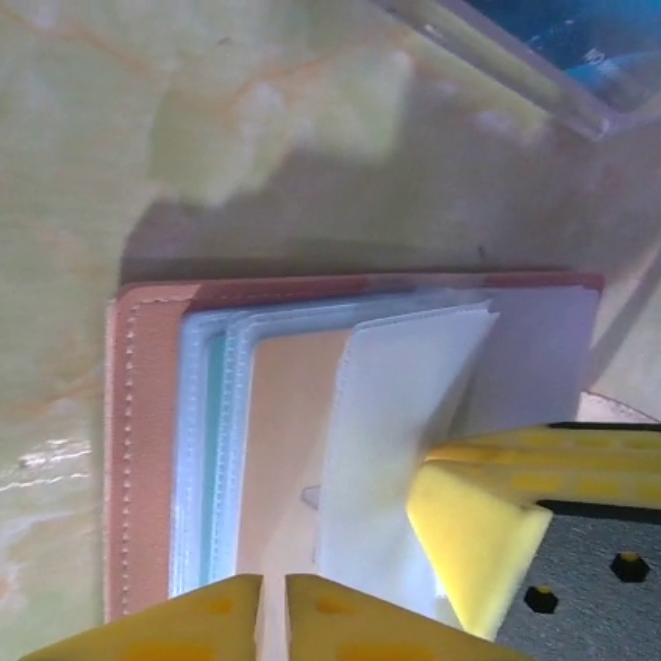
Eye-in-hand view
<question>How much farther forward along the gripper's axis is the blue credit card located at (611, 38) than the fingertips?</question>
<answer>around 8.9 cm</answer>
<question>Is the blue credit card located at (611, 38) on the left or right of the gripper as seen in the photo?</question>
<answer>right</answer>
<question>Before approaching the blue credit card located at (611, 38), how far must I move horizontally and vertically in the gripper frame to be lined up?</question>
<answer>right: 7.5 cm, then up: 7.2 cm</answer>
